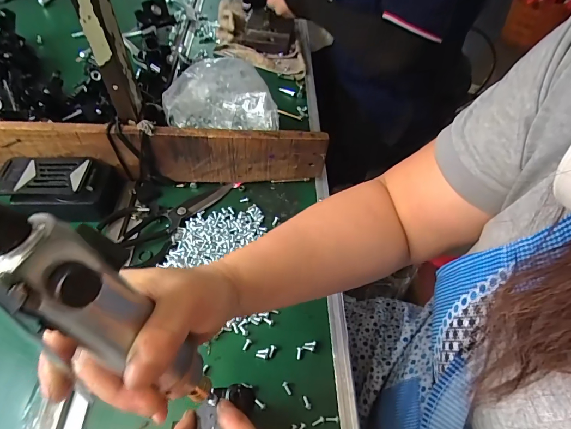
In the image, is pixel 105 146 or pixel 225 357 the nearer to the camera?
pixel 225 357

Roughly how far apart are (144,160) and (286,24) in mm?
582

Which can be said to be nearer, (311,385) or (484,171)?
(484,171)

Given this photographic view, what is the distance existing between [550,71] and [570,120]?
0.104 ft

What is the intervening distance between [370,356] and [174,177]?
1.196 feet

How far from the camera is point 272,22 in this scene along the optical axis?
0.84 metres

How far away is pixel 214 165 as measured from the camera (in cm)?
48.9

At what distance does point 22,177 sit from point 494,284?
21.00 inches

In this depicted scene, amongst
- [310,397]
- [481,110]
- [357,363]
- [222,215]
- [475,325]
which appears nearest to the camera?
[475,325]

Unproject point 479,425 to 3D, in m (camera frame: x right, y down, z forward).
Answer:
(0.118, 0.129, 0.215)

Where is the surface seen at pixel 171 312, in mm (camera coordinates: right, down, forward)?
(-60, 51, 177)

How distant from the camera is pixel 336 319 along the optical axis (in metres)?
0.39

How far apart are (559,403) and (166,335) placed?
20.0 cm

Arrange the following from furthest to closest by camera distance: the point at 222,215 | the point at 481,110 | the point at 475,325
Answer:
the point at 222,215, the point at 481,110, the point at 475,325

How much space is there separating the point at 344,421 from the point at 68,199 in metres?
0.42

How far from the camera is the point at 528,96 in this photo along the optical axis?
0.716 feet

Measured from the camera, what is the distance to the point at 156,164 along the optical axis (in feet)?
1.60

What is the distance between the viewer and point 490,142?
24.1 centimetres

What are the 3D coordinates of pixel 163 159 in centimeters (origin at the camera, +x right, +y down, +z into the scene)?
(-17.1, -7.6, 48.1)

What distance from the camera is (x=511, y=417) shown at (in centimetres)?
19.5

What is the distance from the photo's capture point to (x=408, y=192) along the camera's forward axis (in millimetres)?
306

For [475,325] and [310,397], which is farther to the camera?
[310,397]

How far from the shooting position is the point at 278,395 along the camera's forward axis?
341mm
